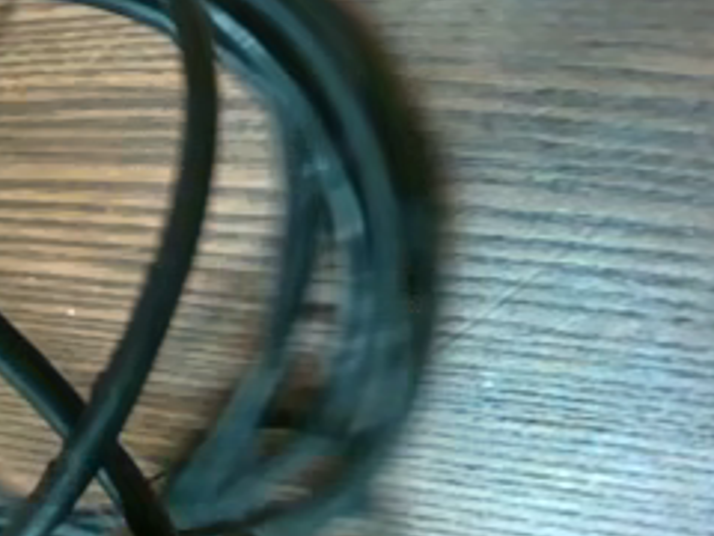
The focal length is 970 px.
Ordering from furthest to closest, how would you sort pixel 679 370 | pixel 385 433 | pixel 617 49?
pixel 385 433 → pixel 679 370 → pixel 617 49

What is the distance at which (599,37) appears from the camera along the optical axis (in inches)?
5.63

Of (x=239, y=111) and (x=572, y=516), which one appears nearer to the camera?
(x=239, y=111)

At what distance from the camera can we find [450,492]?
0.19 meters

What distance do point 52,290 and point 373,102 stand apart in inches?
3.11

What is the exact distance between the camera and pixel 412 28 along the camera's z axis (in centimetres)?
14.8

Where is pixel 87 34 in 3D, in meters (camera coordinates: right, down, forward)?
(-0.047, -0.040, 0.161)

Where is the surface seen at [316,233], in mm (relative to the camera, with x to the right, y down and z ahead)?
(-8, -6, 168)

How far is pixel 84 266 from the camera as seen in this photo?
18.4 cm

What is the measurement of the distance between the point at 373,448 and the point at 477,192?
5.6cm

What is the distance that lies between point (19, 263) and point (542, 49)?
109 mm

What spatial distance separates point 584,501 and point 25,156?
0.393 ft

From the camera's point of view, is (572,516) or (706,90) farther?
(572,516)

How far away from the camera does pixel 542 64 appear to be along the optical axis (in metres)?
0.15

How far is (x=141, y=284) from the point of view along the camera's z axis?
0.592 feet

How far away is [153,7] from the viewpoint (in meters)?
0.15

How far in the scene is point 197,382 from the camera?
7.52 inches

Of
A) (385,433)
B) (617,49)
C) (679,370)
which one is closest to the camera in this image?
(617,49)

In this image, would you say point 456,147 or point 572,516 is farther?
point 572,516

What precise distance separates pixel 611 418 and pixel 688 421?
0.01 meters

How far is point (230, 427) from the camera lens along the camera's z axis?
0.19 metres

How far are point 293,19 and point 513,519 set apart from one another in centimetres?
10.0

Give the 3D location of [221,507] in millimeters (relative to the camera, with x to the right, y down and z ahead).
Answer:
(-28, 49, 197)
